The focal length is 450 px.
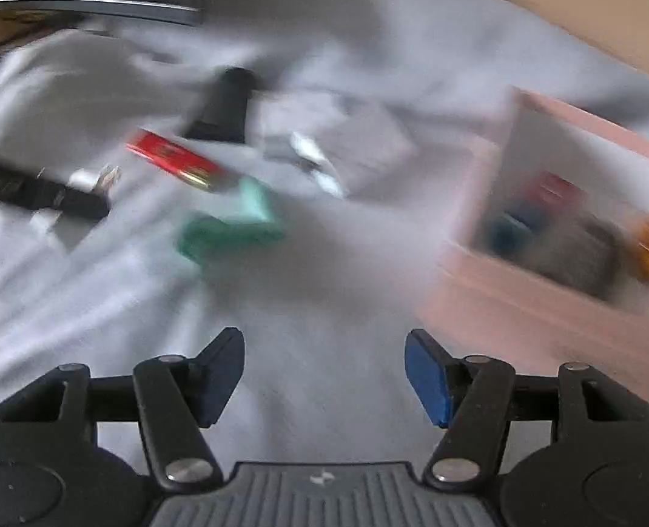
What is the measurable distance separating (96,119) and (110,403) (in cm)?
35.3

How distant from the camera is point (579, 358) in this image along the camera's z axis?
21.2cm

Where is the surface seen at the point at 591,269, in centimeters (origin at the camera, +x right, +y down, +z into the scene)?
(18.1, 0.7, 26.9)

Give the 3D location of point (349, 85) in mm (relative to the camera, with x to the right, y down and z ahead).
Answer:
(22, -154, 371)

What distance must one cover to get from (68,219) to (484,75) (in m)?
0.332

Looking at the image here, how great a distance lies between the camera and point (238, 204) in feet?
1.025

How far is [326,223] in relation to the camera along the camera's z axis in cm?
30.5

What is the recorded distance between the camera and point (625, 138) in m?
0.290

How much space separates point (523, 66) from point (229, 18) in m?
0.285

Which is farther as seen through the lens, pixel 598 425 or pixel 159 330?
pixel 159 330

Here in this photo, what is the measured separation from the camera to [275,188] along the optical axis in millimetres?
323

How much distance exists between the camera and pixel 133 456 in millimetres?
188

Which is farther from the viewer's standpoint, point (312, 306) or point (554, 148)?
point (554, 148)

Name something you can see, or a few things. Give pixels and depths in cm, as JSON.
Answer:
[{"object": "pink box", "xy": [620, 247], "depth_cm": 29.5}]

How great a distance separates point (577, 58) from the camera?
0.999ft

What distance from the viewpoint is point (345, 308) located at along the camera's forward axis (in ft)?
0.858

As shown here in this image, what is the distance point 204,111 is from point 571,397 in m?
0.343

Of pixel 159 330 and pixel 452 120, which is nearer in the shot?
pixel 159 330
